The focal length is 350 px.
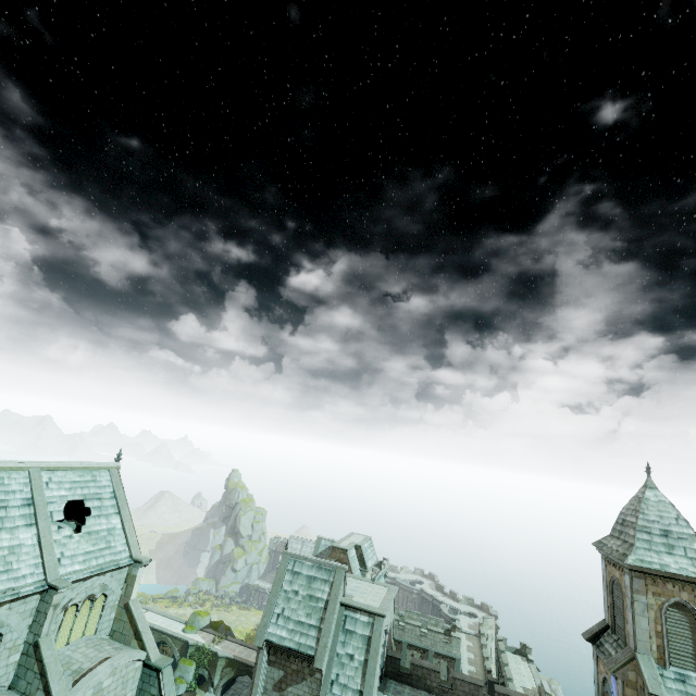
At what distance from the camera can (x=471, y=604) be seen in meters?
69.2

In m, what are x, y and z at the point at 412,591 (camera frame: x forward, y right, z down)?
(73.88, 13.74, 51.60)

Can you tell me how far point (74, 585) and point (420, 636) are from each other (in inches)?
1590

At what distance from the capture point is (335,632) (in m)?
26.1

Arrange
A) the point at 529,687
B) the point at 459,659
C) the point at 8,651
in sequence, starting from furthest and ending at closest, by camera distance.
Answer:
1. the point at 459,659
2. the point at 529,687
3. the point at 8,651

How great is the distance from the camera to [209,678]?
48719mm

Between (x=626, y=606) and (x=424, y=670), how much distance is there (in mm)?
16147

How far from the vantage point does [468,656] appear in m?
51.3

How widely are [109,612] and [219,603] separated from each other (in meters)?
61.4

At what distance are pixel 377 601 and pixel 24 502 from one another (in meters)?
25.8

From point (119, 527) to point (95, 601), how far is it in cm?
449

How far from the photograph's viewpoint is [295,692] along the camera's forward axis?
24422mm

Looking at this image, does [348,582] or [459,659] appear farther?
[459,659]

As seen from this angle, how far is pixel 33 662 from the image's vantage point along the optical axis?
18.6 metres

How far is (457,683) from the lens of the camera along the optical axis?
27.4 metres

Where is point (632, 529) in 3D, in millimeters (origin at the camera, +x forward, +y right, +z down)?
(23875, 19510, 12422)

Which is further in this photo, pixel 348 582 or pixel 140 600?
pixel 140 600

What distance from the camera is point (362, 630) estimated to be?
85.3 ft

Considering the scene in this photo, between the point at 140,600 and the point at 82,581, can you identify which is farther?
the point at 140,600

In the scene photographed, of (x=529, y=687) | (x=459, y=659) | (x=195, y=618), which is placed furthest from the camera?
(x=195, y=618)

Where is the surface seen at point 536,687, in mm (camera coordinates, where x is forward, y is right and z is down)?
(37500, 20332, 36621)

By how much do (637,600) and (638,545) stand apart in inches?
126

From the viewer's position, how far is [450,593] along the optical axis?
236ft
